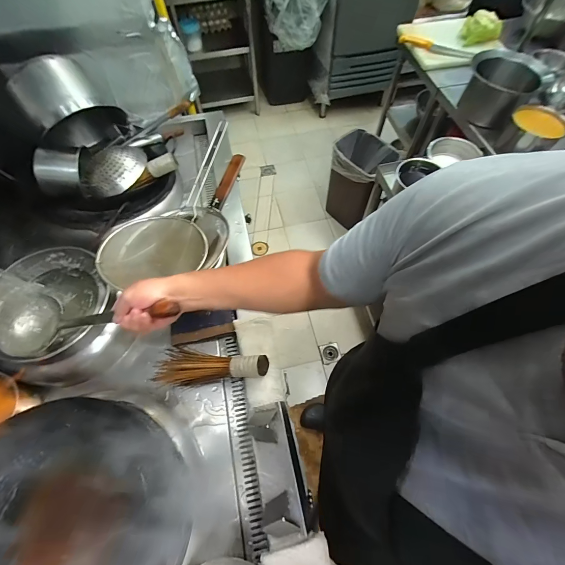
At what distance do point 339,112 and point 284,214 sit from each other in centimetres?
110.7

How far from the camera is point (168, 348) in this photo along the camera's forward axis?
805 mm

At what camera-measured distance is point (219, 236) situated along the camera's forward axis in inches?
28.76

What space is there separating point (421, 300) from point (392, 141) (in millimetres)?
1952

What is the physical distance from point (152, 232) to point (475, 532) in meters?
0.76

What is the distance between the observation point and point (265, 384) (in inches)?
28.55

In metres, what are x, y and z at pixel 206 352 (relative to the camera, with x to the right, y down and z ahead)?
(-0.214, 0.197, 0.816)

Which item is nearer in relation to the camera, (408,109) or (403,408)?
(403,408)

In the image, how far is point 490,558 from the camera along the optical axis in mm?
232

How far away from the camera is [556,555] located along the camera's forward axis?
193 millimetres

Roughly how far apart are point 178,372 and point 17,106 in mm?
933

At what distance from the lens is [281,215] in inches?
81.51

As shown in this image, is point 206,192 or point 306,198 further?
point 306,198

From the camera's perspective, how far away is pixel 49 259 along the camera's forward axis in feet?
2.65

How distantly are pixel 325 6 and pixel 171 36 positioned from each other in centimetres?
157.4

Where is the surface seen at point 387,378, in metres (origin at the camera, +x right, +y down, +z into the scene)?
(0.112, 0.104, 0.312)

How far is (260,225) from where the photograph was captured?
203.9 centimetres

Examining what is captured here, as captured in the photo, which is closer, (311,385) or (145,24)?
(145,24)

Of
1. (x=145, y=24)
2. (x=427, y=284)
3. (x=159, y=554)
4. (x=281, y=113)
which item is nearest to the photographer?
(x=427, y=284)

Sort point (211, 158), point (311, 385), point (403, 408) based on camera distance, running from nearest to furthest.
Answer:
point (403, 408), point (211, 158), point (311, 385)

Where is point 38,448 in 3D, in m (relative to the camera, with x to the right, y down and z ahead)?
(-0.499, 0.339, 0.595)

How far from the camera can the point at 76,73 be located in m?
0.84

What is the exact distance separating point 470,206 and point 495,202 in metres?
0.02
